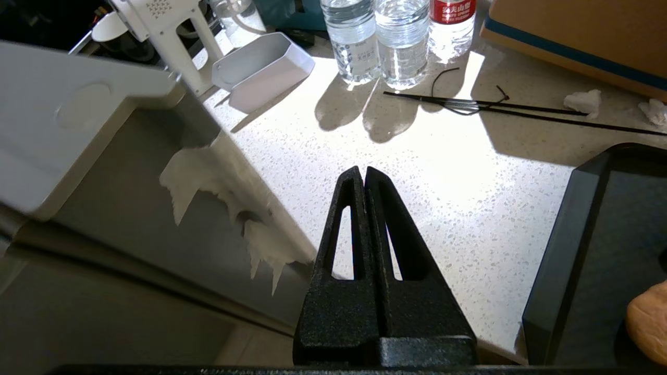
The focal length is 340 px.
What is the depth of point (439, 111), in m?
0.472
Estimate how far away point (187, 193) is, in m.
0.140
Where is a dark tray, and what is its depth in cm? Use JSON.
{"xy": [600, 250], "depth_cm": 33.8}
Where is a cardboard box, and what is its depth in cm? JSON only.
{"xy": [573, 36], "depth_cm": 39.0}
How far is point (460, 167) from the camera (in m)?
0.426
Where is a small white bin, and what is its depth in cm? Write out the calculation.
Location: (260, 68)
Opposite edges: (228, 91), (298, 45)
Size in the image = √((298 − 228)² + (91 − 45)²) = 84 px
Real size ≈ 13.4 cm
Distance from the camera = focal length × real size / size in the image = 340 × 13.4 / 84 = 54.2 cm
